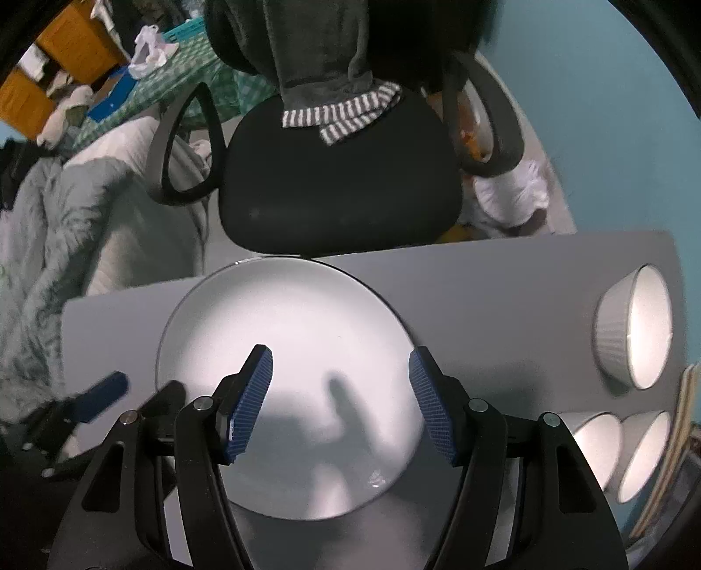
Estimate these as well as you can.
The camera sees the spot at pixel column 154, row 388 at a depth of 20.2 cm.
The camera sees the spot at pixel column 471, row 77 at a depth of 29.4 cm.
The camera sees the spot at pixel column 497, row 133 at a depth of 27.5 cm.
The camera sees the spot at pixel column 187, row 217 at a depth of 87.5 cm.
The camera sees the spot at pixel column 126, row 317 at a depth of 21.7 cm.
